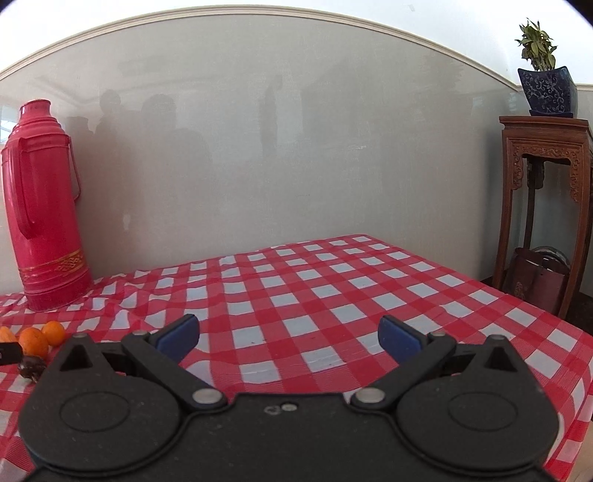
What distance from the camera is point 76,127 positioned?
395 mm

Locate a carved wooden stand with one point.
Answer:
[544,123]

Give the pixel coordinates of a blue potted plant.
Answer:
(549,89)

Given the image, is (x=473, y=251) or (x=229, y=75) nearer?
(x=229, y=75)

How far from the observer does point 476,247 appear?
80.2 cm

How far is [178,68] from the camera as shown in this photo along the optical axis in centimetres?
43.2

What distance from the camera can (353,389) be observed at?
188mm

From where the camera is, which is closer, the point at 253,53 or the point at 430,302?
the point at 430,302

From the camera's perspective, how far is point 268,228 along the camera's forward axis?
1.881ft

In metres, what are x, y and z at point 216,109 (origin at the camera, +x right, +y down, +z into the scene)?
(-0.145, -0.282, 0.481)

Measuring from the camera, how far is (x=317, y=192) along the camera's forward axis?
58.6 centimetres

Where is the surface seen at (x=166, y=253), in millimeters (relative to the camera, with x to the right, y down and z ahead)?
(-249, 2, 521)

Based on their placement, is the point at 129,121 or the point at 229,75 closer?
the point at 129,121

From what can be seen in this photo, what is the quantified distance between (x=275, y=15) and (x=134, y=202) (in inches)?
20.34

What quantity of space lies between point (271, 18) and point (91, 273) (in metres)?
0.682

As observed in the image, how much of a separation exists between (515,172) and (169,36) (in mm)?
993

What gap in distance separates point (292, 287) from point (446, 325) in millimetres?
208

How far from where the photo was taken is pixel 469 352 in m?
0.075

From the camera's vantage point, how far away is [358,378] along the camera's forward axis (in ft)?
0.655
